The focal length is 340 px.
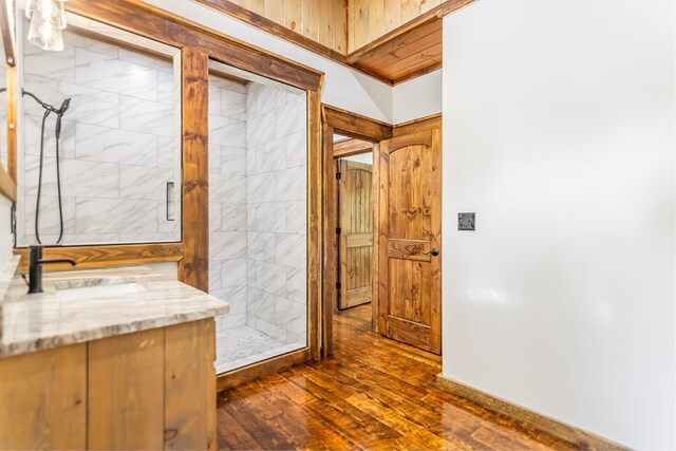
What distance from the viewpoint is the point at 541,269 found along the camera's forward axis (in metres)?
1.95

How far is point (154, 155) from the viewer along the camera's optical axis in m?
3.19

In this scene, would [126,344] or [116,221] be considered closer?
[126,344]

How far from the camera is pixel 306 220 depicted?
9.50 ft

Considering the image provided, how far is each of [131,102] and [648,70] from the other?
361cm

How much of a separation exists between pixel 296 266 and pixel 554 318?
6.38 ft

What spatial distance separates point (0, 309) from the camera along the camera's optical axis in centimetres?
97

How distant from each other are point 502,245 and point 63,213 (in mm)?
3237

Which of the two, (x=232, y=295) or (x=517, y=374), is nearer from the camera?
(x=517, y=374)

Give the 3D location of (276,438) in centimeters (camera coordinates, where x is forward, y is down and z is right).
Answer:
(184, 114, -33)

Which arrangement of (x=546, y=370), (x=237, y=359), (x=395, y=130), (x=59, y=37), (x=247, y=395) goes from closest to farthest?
1. (x=59, y=37)
2. (x=546, y=370)
3. (x=247, y=395)
4. (x=237, y=359)
5. (x=395, y=130)

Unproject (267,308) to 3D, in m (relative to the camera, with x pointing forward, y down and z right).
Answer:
(3.48, 0.84, -0.71)

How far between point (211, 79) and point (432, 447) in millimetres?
3748

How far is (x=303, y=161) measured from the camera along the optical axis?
9.62 feet

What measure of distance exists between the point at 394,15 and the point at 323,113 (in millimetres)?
937

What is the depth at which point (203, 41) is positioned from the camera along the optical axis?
224 centimetres

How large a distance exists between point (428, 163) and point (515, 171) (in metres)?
1.12

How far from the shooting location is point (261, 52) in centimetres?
252

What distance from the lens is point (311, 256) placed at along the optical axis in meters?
2.88

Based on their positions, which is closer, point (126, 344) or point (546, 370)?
point (126, 344)

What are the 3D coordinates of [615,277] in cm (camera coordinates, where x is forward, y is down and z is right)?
(171, 26, 137)

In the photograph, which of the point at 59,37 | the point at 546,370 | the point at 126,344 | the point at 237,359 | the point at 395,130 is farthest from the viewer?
the point at 395,130

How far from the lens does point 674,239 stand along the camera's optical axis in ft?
5.09
